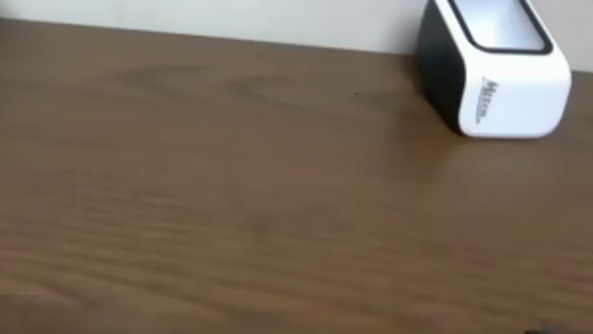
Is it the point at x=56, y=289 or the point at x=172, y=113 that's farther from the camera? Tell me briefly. Looks like the point at x=172, y=113.
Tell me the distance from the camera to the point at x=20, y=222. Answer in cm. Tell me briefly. Its depth is about 35.0 cm.
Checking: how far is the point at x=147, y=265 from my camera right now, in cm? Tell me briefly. It's 34.2 cm away.
